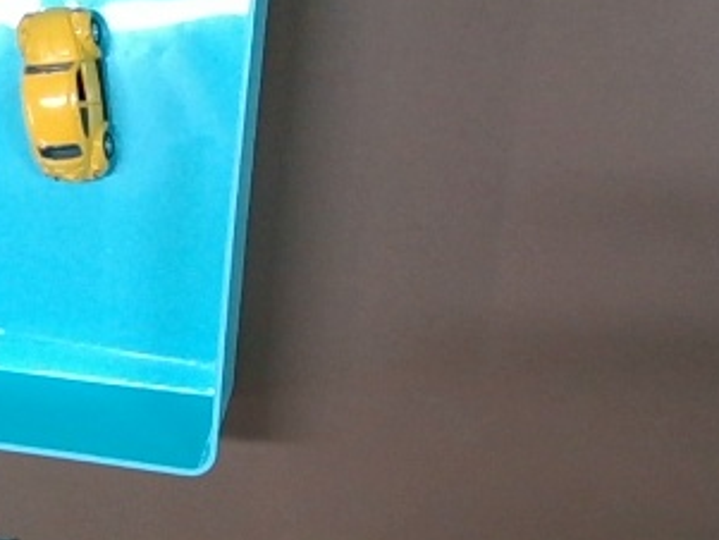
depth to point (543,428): 24.0 inches
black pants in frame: false
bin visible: true
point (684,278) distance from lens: 23.1 inches
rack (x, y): not in view
